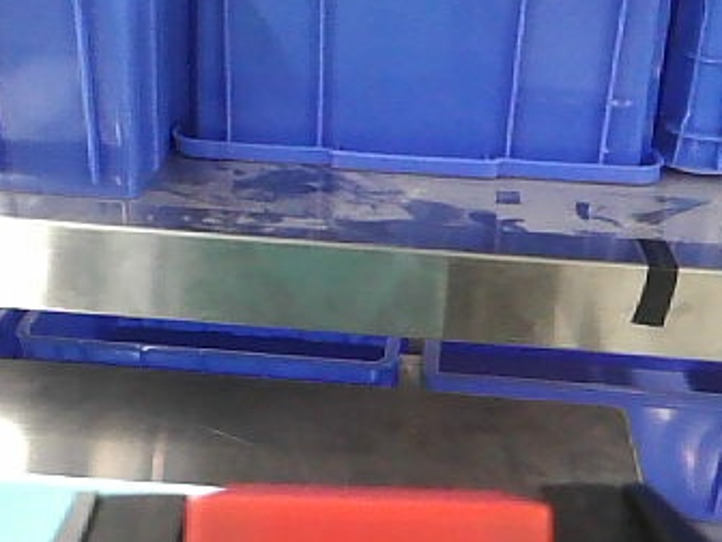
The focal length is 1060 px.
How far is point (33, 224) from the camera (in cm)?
61.9
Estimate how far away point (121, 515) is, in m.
0.105
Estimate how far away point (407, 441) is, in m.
0.611
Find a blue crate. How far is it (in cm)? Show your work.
Position in the image: (368, 41)
Edges: (196, 34), (660, 53)
Size in the image = sqrt((660 - 196)**2 + (53 - 34)**2) = 464 px
Physical size ~ 32.2 cm
Distance from the camera = focal length * physical size / size in the image = 1060 * 32.2 / 464 = 73.6 cm
